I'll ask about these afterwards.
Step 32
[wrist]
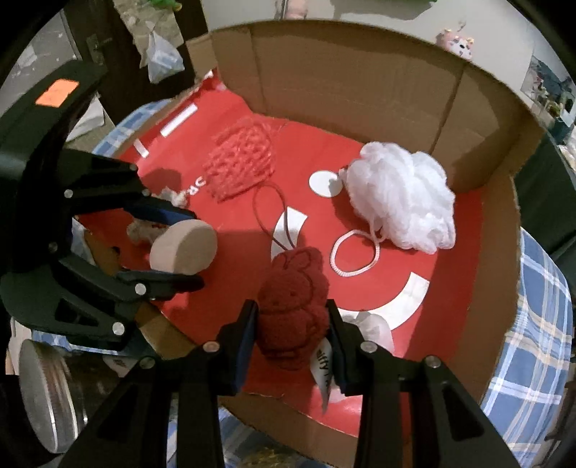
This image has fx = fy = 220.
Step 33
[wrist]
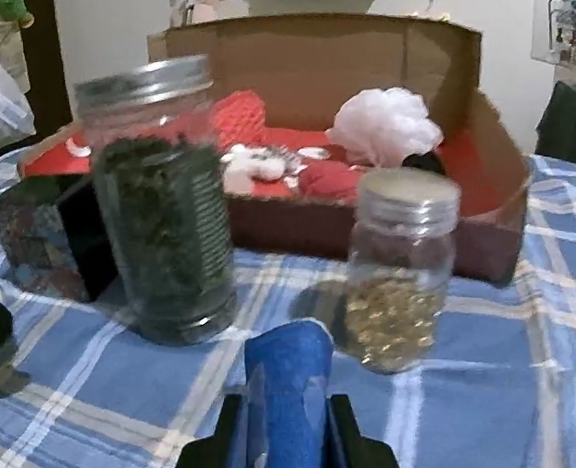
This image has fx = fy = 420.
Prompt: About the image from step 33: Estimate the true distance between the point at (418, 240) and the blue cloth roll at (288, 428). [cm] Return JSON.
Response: {"answer_cm": 8.0}

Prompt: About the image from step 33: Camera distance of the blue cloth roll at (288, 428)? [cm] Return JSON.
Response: {"answer_cm": 10.0}

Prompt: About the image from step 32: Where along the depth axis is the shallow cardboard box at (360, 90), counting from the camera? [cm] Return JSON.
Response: {"answer_cm": 16.2}

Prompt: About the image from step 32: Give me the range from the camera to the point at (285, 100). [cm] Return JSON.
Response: {"answer_cm": 21.9}

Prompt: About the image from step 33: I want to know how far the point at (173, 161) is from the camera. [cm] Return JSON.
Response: {"answer_cm": 15.1}

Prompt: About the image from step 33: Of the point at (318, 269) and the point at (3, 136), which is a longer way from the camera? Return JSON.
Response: {"answer": "point at (3, 136)"}

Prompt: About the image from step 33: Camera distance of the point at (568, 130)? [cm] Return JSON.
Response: {"answer_cm": 94.9}

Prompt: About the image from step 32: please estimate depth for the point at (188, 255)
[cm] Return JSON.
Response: {"answer_cm": 13.7}

